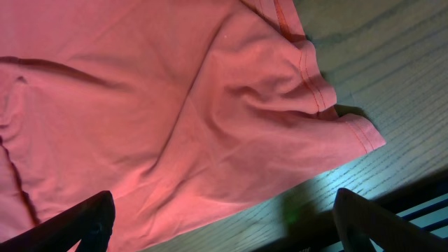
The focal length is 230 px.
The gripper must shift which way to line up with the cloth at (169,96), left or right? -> left
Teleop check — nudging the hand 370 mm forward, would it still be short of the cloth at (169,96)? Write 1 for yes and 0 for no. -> 0
